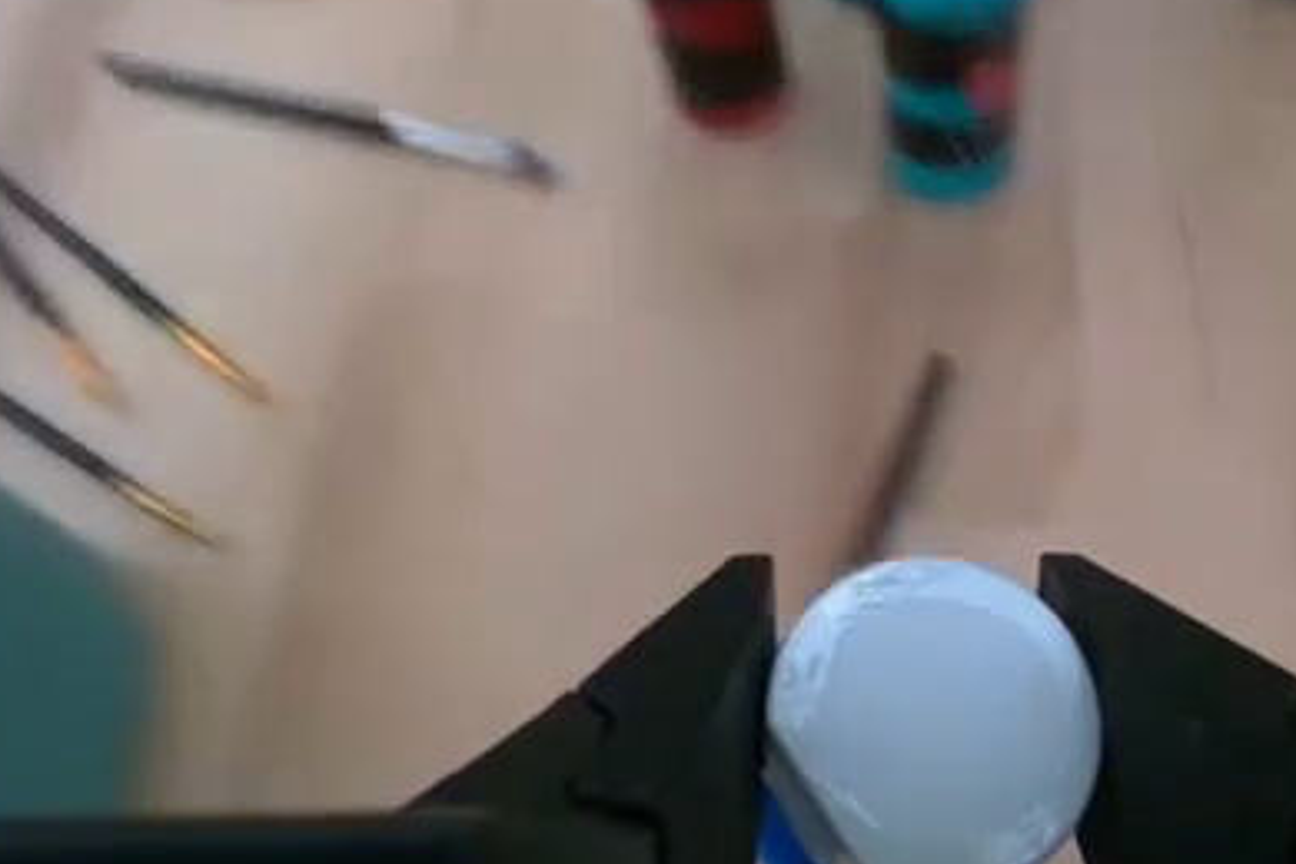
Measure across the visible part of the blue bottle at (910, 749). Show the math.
Real size ≈ 2.7 cm
Edges: (766, 742), (1102, 760)
Apparent size = √((1102 − 766)² + (760 − 742)²) = 336 px
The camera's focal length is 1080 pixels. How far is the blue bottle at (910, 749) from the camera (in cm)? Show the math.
Depth = focal length × real size / apparent size = 1080 × 2.7 / 336 = 8.7 cm
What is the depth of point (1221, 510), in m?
0.237
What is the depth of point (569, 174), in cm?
29.4
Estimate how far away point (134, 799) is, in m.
0.235
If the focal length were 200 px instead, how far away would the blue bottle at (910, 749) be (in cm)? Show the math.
Depth = focal length × real size / apparent size = 200 × 2.7 / 336 = 1.6 cm
